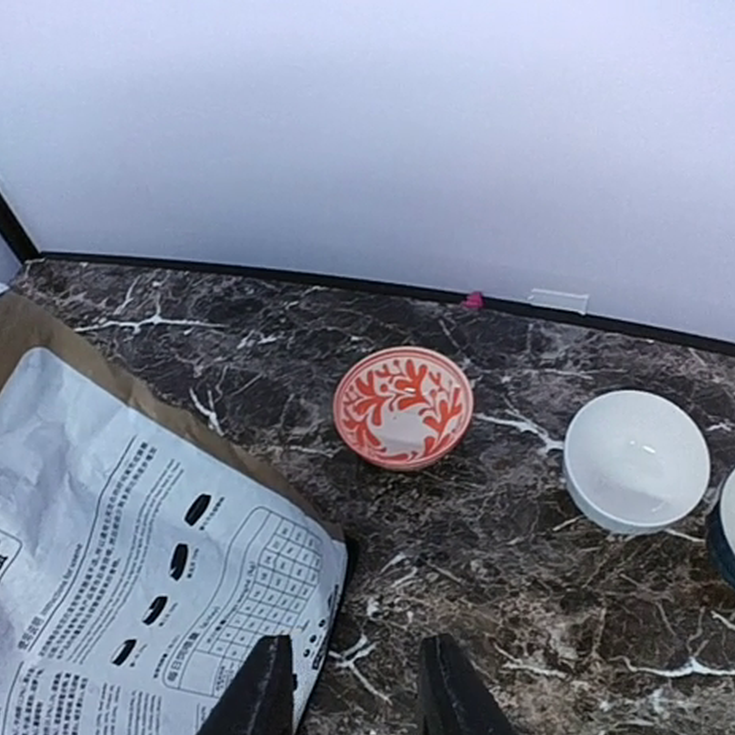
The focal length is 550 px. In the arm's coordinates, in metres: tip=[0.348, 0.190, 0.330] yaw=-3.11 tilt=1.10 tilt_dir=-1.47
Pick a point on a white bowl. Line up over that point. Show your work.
White bowl: pixel (634, 459)
Spot straight below the gripper: (417, 716)
Offset right in the image ≈ 0.191 m
Offset up in the image ≈ 0.180 m
Image right, in the arm's axes = (cos(yaw), sin(yaw)) = (cos(-3.11), sin(-3.11)) = (-1.000, -0.032)
Image up, in the arm's axes = (-sin(yaw), cos(yaw)) = (0.032, -1.000)
Move = offset right · image right + offset up · image up = 0.191 · (-1.000, -0.032) + 0.180 · (0.032, -1.000) = (-0.185, -0.186) m
New position = tip + move = (0.348, 0.190) + (-0.185, -0.186) = (0.163, 0.004) m
Length of the move = √((-0.185)² + (-0.186)²) = 0.262 m
Already lined up (within 0.02 m)? 0.262 ≥ 0.02, so no
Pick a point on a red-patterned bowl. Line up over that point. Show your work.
Red-patterned bowl: pixel (405, 400)
Spot straight below the gripper: (417, 716)
Offset right in the image ≈ 0.002 m
Offset up in the image ≈ 0.268 m
Image right, in the arm's axes = (cos(yaw), sin(yaw)) = (cos(-3.11), sin(-3.11)) = (-1.000, -0.032)
Image up, in the arm's axes = (-sin(yaw), cos(yaw)) = (0.032, -1.000)
Move = offset right · image right + offset up · image up = 0.002 · (-1.000, -0.032) + 0.268 · (0.032, -1.000) = (0.007, -0.268) m
New position = tip + move = (0.348, 0.190) + (0.007, -0.268) = (0.355, -0.078) m
Length of the move = √(0.007² + (-0.268)²) = 0.268 m
Already lined up (within 0.02 m)? 0.268 ≥ 0.02, so no
